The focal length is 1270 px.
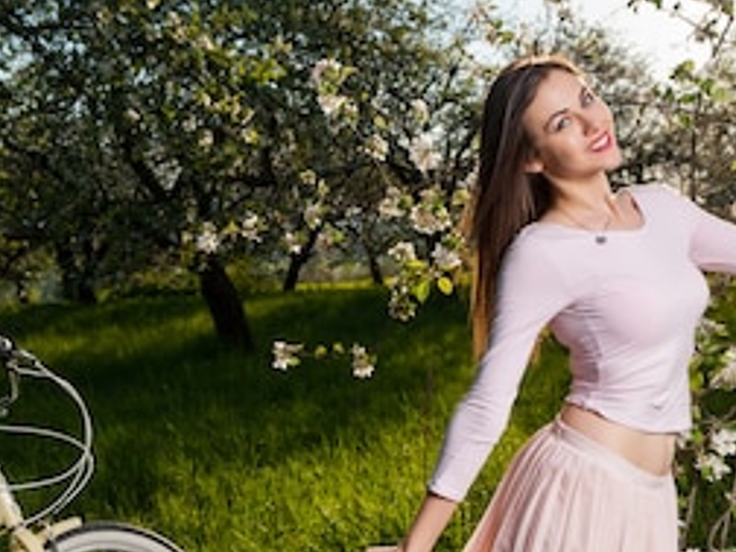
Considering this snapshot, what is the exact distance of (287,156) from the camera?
10879 mm

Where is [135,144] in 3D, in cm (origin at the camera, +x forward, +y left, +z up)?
(1060, 196, 111)

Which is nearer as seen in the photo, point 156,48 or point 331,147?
point 156,48

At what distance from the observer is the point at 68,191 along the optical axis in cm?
1040

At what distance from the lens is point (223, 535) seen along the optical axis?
19.2 ft

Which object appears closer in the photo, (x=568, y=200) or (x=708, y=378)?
(x=568, y=200)

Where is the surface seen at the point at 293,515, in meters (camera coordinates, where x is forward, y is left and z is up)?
(5.82, 0.35, -1.11)

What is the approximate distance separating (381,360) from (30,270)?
4.15 metres

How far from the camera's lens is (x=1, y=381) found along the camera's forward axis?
11.0m

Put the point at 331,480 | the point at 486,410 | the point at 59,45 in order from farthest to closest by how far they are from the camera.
the point at 59,45 > the point at 331,480 > the point at 486,410

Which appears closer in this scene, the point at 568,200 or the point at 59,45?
the point at 568,200

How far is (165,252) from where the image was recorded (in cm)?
1047

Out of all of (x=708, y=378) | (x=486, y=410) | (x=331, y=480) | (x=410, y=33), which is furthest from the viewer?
(x=410, y=33)

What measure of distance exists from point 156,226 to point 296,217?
1.13 m

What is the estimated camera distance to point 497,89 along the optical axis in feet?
9.83

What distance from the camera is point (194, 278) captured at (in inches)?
429

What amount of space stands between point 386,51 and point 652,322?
869cm

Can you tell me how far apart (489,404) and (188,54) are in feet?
15.7

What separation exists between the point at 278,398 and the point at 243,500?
2.97 metres

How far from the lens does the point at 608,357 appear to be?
2860 mm

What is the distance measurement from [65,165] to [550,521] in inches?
327

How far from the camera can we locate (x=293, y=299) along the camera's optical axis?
1648 cm

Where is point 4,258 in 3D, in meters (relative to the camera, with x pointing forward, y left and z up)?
(11.97, 3.50, 0.17)
